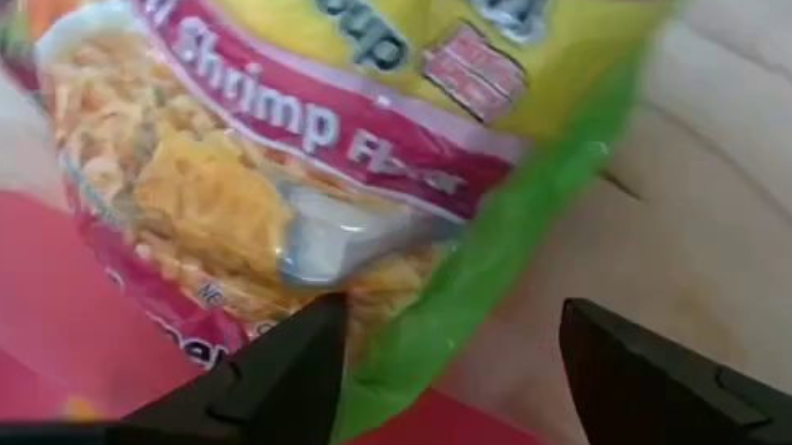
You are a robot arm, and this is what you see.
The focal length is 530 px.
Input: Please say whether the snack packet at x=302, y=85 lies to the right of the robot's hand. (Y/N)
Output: N
